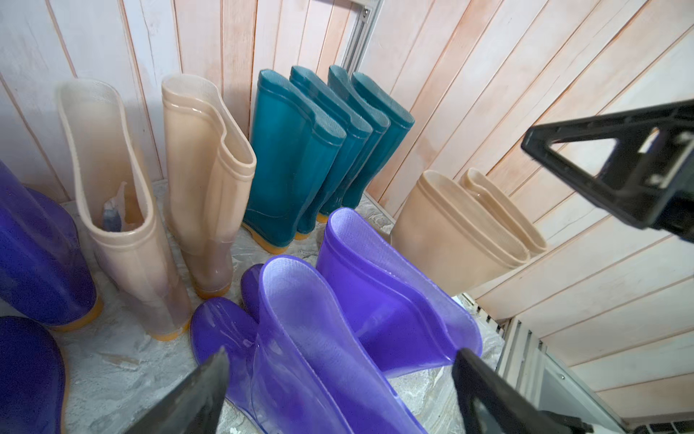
Along the gripper's forward direction, how far do the fingertips have left to the dark teal boot near (x=297, y=137)? No need to be exact. Reply in plain English.

Something like 30 cm.

Left of the end effector or right of it, where's the dark teal boot near (x=297, y=137)? Reply in plain English.

Confirmed: left.

